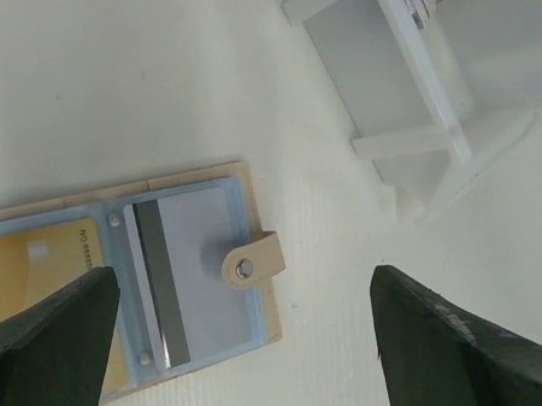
Operator check: the yellowish card left or right of TCP?
=> left
how far forward along the approach axis is the yellowish card relative to the finger tips
Use mm.
=> 54mm
